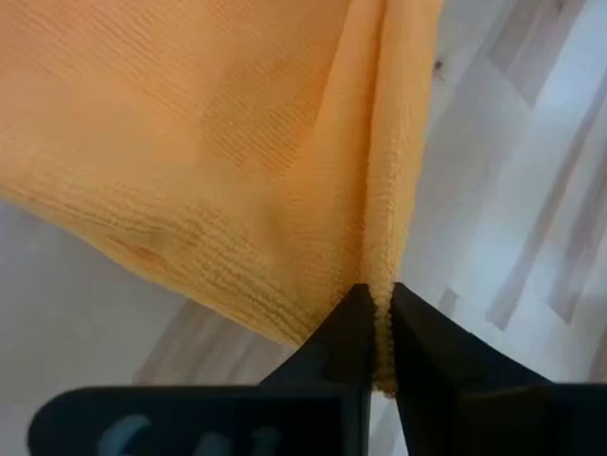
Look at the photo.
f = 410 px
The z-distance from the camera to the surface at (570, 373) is 20.8 cm.
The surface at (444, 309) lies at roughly 17.0 cm from the camera.
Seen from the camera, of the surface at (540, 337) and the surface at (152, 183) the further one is the surface at (540, 337).
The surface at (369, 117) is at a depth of 12.2 cm.
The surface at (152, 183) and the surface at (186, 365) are 5.6 cm apart.
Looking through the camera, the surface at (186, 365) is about 12.9 cm away.
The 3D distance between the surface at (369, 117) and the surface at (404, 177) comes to 2.3 cm.
